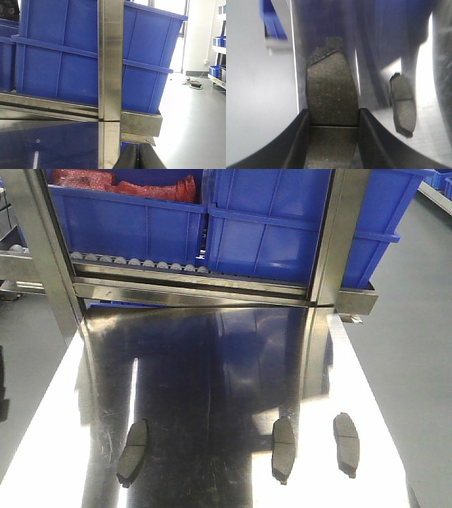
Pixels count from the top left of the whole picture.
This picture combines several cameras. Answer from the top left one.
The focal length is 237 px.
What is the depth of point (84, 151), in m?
0.508
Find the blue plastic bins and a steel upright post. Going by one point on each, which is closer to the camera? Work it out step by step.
Blue plastic bins: at (61, 57), depth: about 70.1 cm
Steel upright post: at (109, 57), depth: about 62.3 cm
Comparison: 62.3 < 70.1
Answer: steel upright post
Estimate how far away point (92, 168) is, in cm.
44.9
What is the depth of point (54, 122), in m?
0.640
